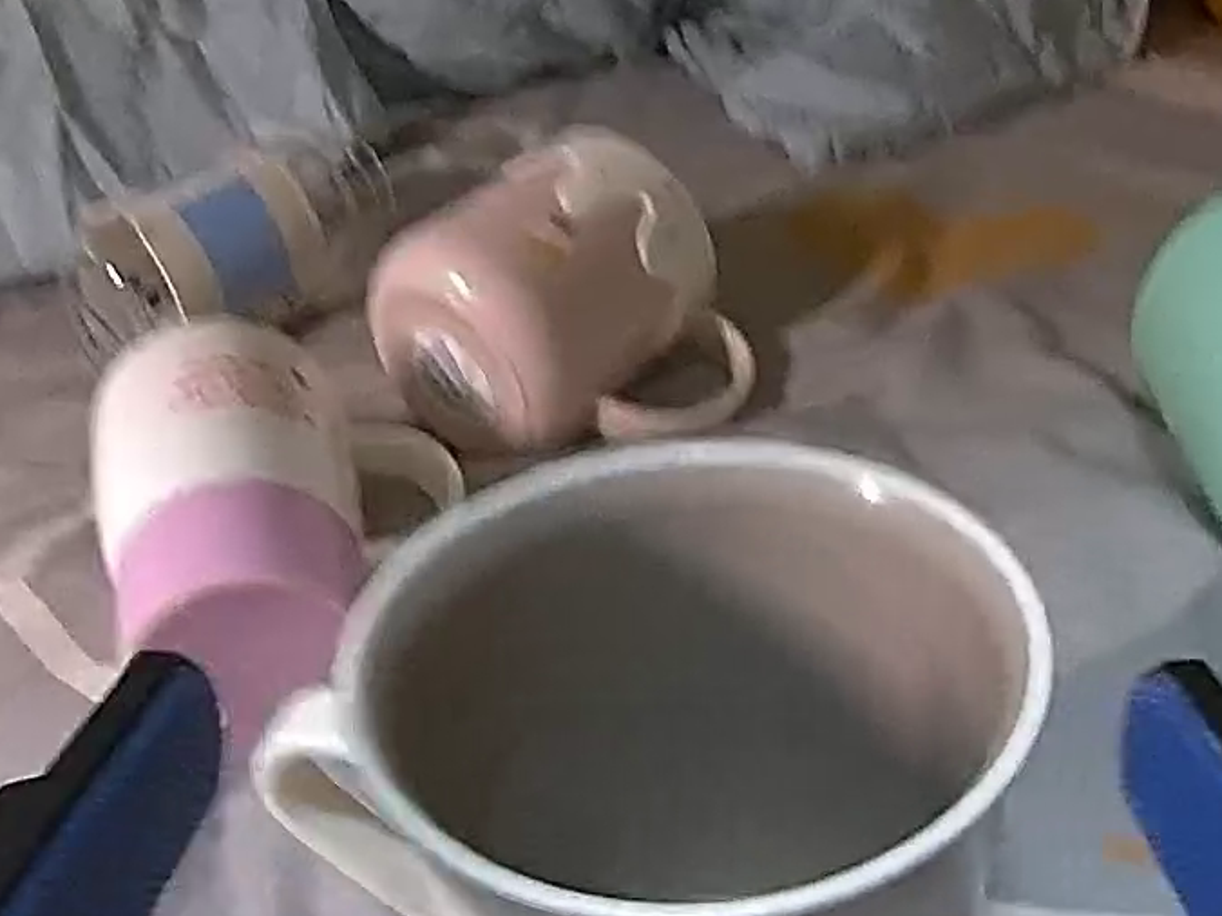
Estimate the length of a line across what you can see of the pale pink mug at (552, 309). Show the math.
True span ≈ 11.4 cm
Edges: (385, 370), (714, 252)
Span in pixels = √((714 − 385)² + (370 − 252)²) = 350 px
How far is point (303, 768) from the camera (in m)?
0.141
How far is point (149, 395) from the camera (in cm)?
27.2
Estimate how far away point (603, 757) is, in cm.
16.8
